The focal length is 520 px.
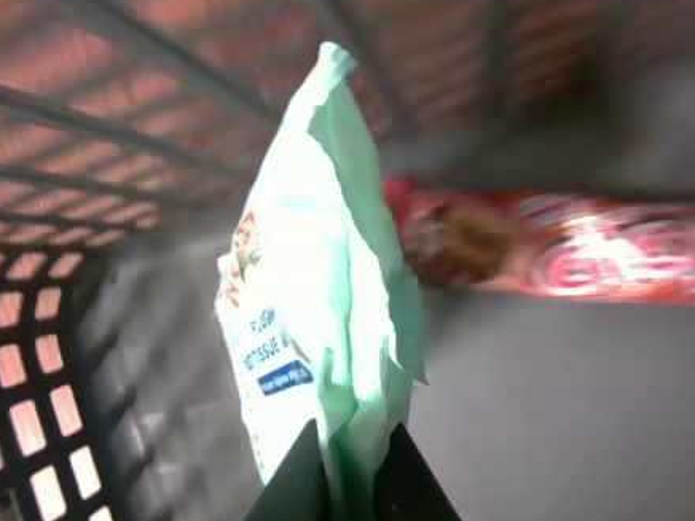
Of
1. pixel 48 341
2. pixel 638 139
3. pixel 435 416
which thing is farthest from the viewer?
pixel 48 341

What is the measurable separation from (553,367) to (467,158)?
93 millimetres

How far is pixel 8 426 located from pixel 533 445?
9.15 inches

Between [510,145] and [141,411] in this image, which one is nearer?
[510,145]

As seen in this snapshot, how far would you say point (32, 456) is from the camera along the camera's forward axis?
23.6 cm

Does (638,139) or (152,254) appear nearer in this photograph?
(638,139)

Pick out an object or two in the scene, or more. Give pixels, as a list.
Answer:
- pale green tissue packet (318, 281)
- red snack wrapper (628, 255)

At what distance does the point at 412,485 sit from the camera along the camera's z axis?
2.65 inches

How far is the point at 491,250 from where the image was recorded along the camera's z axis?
0.202 meters

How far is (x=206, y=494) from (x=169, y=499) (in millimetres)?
24

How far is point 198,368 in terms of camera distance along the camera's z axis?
0.264m

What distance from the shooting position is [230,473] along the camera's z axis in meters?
0.266

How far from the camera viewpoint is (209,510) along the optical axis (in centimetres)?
27.2

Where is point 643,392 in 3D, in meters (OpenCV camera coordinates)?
(0.118, 0.053, 0.205)

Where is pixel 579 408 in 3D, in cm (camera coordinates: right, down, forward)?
(9.5, 6.1, 21.2)

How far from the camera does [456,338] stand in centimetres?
22.1

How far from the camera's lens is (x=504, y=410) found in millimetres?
220

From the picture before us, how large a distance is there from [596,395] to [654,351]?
2.8 centimetres
